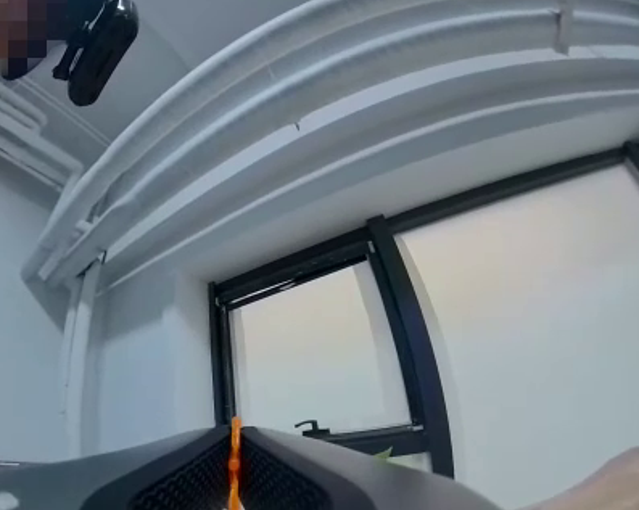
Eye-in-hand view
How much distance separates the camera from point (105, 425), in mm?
724 mm.
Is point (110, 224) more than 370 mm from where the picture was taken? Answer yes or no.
Yes
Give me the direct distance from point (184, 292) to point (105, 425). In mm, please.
My estimate is 883 mm.
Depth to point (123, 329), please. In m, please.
Its depth is about 0.985 m.
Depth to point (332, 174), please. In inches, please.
Somewhere near 38.1 in.
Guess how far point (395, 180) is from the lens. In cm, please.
93.0 cm or so.
